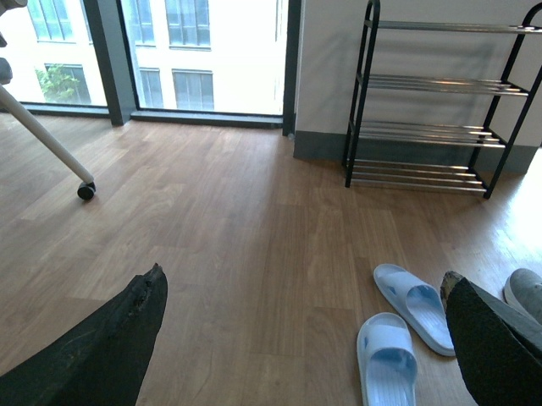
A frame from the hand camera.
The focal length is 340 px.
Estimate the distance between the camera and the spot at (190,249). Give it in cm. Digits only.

89.8

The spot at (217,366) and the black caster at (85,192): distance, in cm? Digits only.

80.3

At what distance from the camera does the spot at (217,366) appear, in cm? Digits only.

61.7

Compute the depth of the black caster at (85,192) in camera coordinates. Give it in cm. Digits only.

112.4

